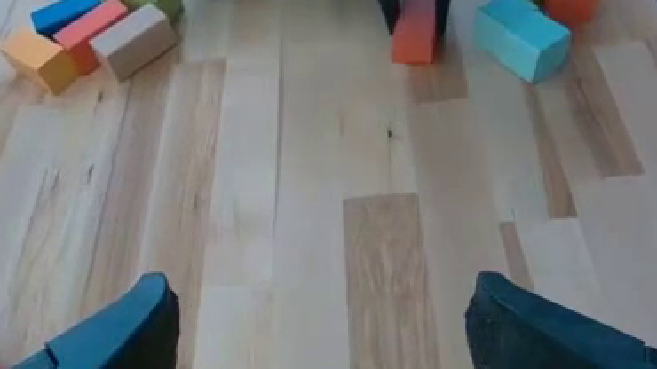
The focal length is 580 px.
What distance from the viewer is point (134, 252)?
1.191ft

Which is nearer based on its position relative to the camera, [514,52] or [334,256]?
[334,256]

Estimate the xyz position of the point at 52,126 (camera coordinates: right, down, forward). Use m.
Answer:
(-0.222, -0.047, 0.441)

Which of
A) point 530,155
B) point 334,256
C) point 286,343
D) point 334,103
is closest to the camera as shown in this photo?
point 286,343

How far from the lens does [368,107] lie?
16.46 inches

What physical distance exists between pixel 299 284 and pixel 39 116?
0.887 ft

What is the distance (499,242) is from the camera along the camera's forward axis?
0.345 meters

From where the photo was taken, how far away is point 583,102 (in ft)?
1.319

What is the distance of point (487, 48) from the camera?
17.07 inches

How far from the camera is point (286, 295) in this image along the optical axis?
33.7 cm

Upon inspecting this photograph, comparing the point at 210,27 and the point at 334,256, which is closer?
the point at 334,256

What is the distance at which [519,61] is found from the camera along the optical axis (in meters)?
0.410

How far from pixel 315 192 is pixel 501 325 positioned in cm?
28.8

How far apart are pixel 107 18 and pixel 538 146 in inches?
13.63

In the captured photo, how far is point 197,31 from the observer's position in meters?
0.490

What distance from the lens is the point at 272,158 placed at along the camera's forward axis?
39.9cm

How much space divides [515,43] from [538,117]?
0.175 feet

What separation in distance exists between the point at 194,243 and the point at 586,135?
26.0 centimetres

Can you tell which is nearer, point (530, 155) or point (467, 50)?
point (530, 155)

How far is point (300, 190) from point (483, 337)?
0.931ft

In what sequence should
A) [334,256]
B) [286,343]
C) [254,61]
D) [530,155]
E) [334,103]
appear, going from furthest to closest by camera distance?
1. [254,61]
2. [334,103]
3. [530,155]
4. [334,256]
5. [286,343]

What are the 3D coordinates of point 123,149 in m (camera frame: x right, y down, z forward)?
(-0.154, -0.026, 0.418)

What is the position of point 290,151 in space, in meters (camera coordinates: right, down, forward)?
(-0.028, -0.023, 0.401)
